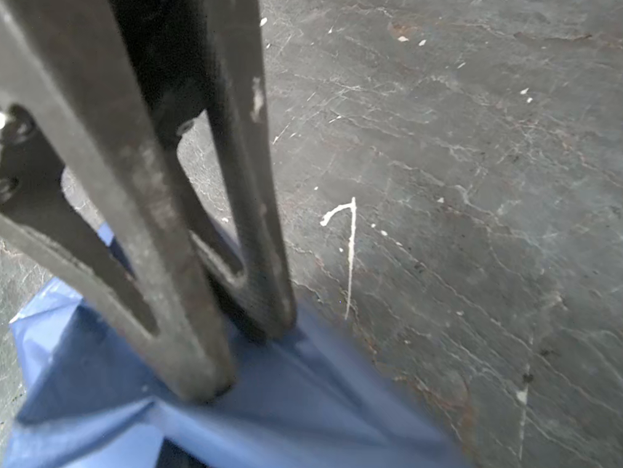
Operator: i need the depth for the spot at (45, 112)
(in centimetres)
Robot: 5.8
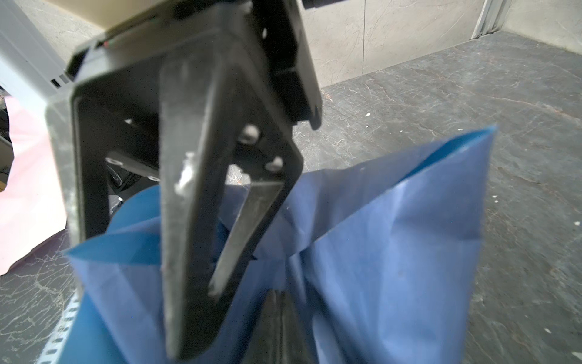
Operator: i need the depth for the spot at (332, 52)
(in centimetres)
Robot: 51.7
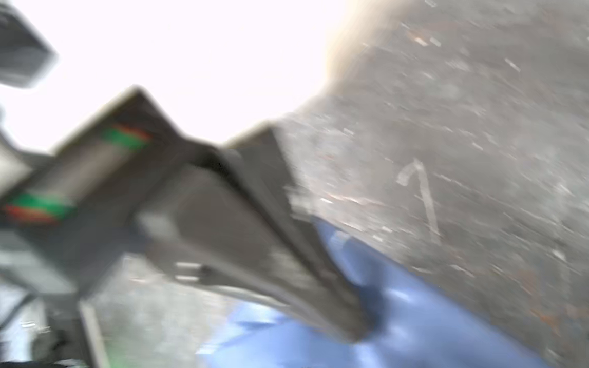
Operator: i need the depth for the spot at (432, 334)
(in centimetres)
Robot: 11.0
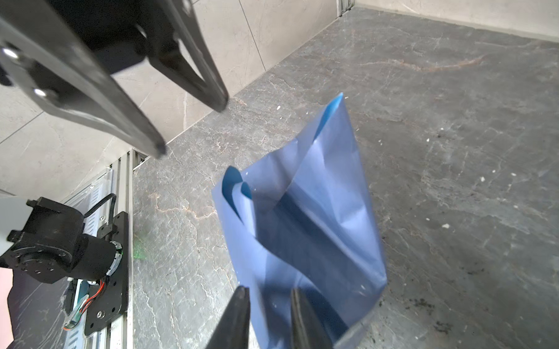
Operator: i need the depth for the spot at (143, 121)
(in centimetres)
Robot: 9.1
